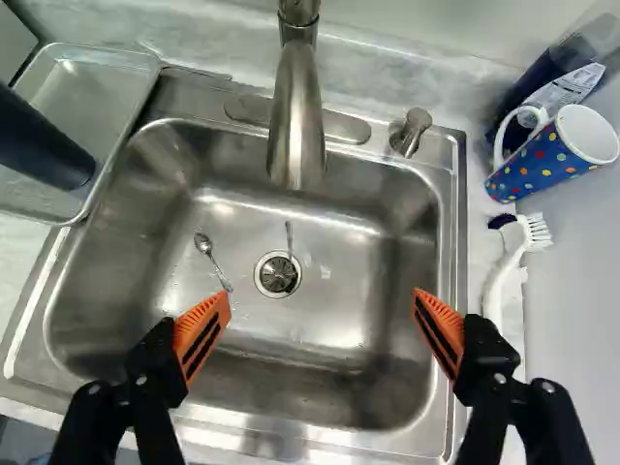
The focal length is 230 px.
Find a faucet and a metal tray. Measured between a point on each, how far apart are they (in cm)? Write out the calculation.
Faucet: at (295, 115), depth ≈ 17.6 cm
Metal tray: at (93, 73), depth ≈ 40.7 cm
Difference across the image ≈ 44.8 cm
Depth difference = 40.7 − 17.6 = 23.1 cm
Total distance = √(difference across the image² + depth difference²) = √(44.8² + 23.1²) = 50.4 cm
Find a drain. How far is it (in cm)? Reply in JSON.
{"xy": [279, 275], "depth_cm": 55.1}
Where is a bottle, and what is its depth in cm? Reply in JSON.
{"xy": [568, 88], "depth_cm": 28.0}
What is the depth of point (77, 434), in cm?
8.2
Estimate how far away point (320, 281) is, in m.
0.552
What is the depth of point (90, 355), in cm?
32.5
